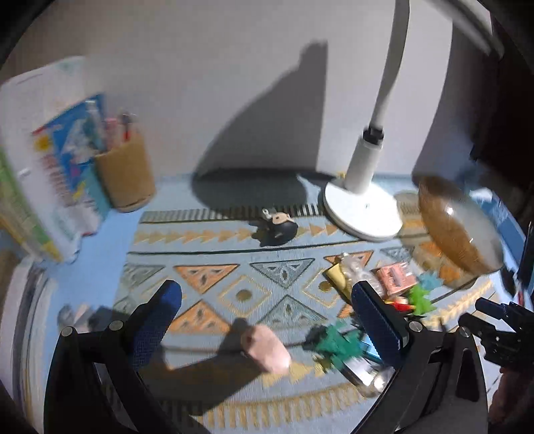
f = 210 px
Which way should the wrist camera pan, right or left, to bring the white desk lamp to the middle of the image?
Right
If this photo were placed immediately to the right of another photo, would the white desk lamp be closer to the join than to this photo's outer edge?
No
